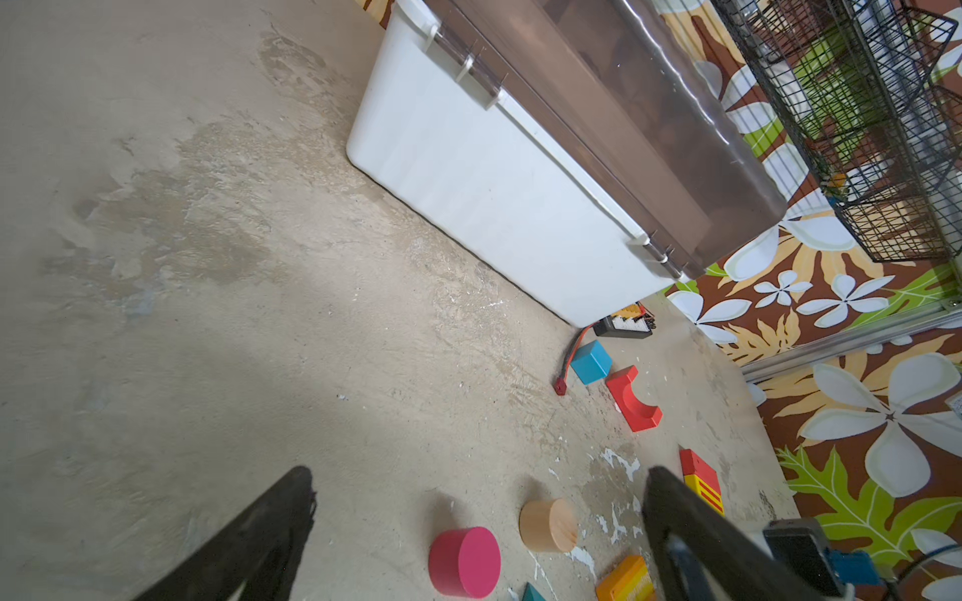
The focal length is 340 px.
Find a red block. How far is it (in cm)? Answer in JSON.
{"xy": [643, 416], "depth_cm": 38.2}
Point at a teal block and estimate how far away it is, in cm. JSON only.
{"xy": [592, 359], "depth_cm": 35.7}
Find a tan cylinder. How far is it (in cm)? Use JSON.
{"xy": [549, 522], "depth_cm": 22.4}
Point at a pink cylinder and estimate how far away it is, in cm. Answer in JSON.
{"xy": [466, 554], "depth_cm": 18.0}
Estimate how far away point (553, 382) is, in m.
0.340
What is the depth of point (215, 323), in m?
0.181
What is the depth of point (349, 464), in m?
0.191
